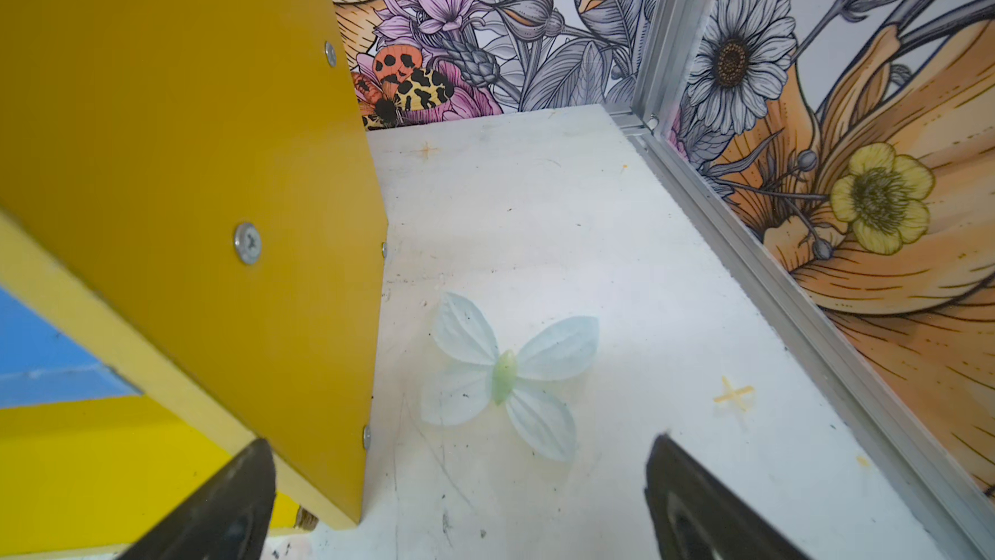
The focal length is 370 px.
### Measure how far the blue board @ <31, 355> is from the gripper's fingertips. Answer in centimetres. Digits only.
9.3

